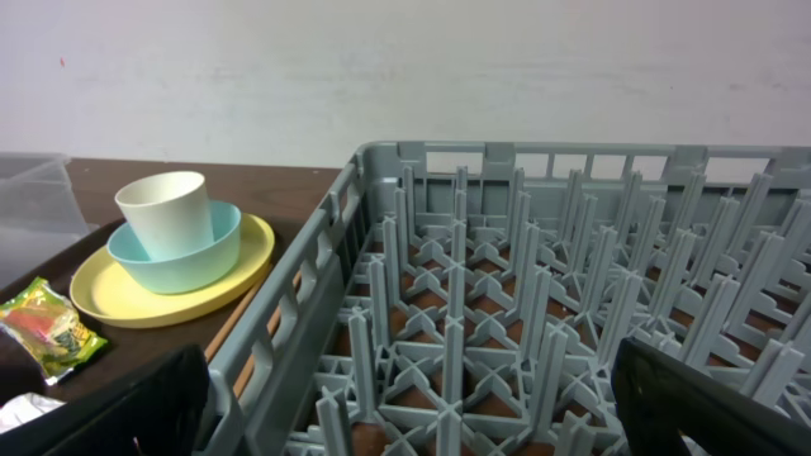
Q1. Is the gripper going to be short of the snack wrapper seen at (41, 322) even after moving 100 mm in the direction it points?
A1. Yep.

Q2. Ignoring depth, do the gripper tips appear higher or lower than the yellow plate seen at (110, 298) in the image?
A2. Lower.

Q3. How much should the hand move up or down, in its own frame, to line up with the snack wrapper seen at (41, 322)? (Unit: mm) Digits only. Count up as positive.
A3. -151

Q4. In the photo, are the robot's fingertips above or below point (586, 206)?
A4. Below.

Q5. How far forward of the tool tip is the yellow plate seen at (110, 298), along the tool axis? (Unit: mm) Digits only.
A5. 241

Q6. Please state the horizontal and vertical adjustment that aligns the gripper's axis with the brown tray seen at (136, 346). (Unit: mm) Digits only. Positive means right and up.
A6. [-218, -156]

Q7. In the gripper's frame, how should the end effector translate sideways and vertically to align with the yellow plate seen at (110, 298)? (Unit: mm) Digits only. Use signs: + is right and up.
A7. [-270, -146]

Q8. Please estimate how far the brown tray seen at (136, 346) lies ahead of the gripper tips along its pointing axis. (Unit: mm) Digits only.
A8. 188

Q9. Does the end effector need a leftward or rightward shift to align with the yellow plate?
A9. left

